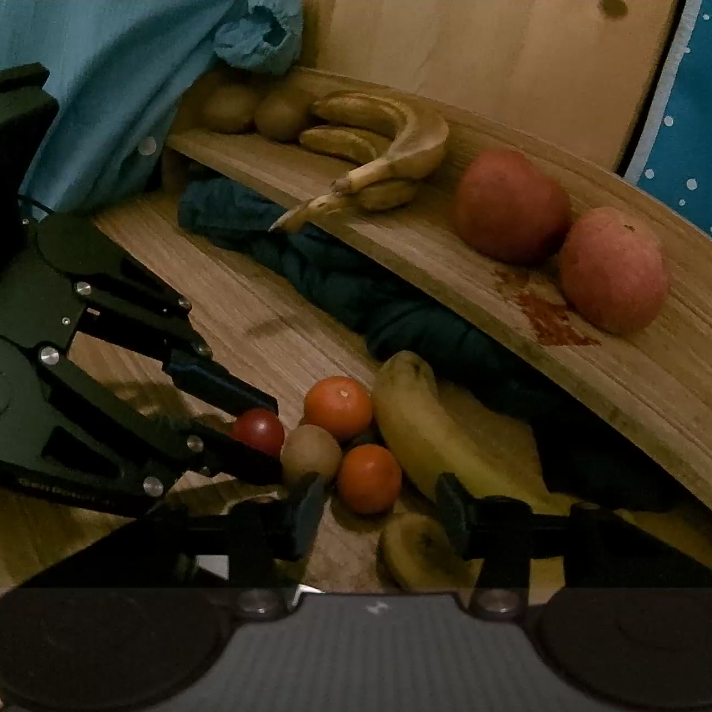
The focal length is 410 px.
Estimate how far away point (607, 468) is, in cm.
18.3
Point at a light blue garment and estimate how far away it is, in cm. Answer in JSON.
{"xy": [81, 161], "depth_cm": 25.4}
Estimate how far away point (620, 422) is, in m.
0.163
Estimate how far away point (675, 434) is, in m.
0.155
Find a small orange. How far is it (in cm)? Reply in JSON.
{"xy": [369, 474], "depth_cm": 16.7}
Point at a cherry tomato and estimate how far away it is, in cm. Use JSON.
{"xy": [259, 430], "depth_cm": 17.4}
